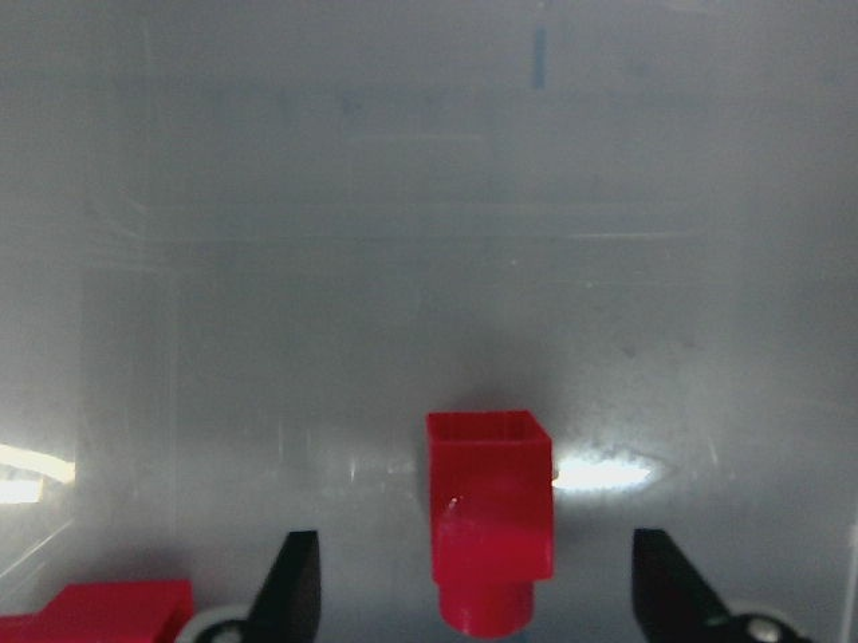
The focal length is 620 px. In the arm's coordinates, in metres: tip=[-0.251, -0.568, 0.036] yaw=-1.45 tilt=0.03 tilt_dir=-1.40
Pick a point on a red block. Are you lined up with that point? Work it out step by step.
Red block: pixel (489, 458)
Spot straight below the gripper: (480, 546)
Offset right in the image ≈ 0.002 m
Offset up in the image ≈ 0.025 m
Image right, in the arm's axes = (cos(yaw), sin(yaw)) = (cos(-1.45), sin(-1.45)) = (0.121, -0.993)
Image up, in the arm's axes = (-sin(yaw), cos(yaw)) = (0.993, 0.121)
Move = offset right * image right + offset up * image up = 0.002 * (0.121, -0.993) + 0.025 * (0.993, 0.121) = (0.025, 0.001) m
Target = tip + move = (-0.251, -0.568) + (0.025, 0.001) = (-0.226, -0.567) m
Length of the move = sqrt(0.025^2 + 0.001^2) = 0.025 m
Lined up (within 0.02 m)? 0.025 >= 0.02, so no
